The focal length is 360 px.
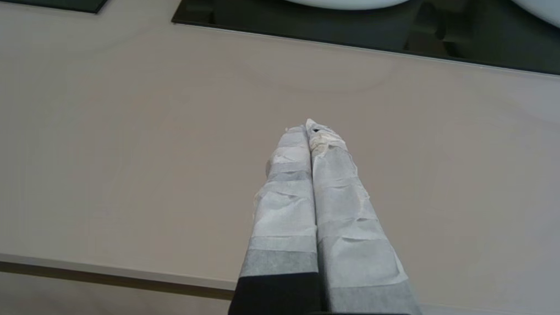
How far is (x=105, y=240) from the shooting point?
24.5cm

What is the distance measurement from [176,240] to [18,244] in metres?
0.106

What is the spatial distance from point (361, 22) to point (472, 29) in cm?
13.5

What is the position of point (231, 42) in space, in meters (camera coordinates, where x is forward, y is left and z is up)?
(0.372, 0.051, 0.122)

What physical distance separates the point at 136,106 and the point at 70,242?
0.128 meters

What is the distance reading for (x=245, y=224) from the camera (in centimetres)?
25.9

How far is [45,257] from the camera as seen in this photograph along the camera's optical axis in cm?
23.6

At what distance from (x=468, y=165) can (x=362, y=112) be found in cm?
10.2

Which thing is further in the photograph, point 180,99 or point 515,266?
point 180,99

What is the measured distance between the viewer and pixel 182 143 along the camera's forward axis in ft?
0.970

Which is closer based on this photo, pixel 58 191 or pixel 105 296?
pixel 105 296

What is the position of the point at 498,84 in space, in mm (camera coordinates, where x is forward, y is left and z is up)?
(364, -227, 76)

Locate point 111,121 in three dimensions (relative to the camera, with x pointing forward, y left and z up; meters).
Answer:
(0.304, 0.146, 0.031)

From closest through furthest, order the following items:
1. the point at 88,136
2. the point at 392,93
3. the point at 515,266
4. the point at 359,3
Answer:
the point at 515,266
the point at 88,136
the point at 392,93
the point at 359,3

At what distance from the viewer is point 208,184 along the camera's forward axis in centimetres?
27.5

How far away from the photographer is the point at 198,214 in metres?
0.261

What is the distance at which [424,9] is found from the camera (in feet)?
1.415

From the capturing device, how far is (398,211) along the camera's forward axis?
0.896ft

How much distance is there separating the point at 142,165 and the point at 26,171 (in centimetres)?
8.8

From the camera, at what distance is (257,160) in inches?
11.46

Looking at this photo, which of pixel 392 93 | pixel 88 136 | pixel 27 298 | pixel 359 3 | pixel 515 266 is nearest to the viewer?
pixel 27 298

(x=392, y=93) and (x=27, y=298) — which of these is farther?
(x=392, y=93)

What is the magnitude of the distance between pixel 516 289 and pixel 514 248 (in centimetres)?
3.2
